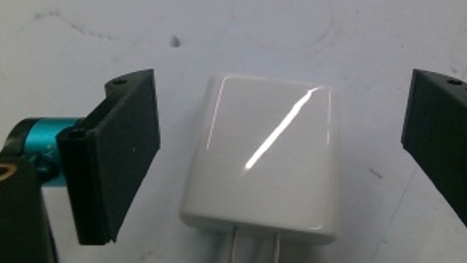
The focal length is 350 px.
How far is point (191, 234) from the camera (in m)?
0.120
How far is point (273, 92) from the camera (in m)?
0.118
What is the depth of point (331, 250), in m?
0.118
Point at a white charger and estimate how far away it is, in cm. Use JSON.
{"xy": [263, 186], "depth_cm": 10.2}
